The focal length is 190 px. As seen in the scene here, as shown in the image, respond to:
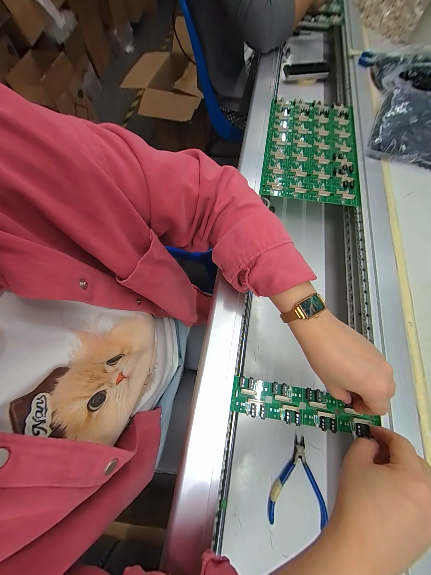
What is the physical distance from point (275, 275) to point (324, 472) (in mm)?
337

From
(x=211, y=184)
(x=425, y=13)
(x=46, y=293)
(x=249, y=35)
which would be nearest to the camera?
(x=46, y=293)

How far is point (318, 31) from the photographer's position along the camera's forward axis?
76.3 cm

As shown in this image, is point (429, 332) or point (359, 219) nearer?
point (429, 332)

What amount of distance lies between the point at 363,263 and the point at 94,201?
37.8 cm

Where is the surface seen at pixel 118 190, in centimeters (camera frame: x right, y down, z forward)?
(-8.2, -8.2, 16.4)

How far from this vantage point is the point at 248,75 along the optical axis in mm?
741

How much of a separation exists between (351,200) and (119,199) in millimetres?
398

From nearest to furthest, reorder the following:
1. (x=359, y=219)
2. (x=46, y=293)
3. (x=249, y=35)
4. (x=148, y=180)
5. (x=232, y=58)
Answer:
(x=46, y=293), (x=148, y=180), (x=359, y=219), (x=249, y=35), (x=232, y=58)

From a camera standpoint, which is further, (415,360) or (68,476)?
(415,360)

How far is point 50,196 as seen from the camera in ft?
0.452

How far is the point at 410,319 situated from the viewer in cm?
27.4

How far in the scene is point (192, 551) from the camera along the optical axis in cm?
20.0

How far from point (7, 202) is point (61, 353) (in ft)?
0.379

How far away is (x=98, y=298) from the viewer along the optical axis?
18.7 centimetres

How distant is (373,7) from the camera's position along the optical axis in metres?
0.608

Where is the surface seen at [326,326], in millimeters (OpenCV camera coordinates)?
(114, 40, 200)

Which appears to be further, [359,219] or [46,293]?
[359,219]

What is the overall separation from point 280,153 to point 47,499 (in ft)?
1.869

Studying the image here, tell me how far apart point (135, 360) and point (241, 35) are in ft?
3.108

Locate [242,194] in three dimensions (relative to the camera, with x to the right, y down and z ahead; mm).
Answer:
(30, -103, 217)

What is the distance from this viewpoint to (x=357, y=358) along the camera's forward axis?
18.8cm

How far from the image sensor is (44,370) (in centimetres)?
15.2
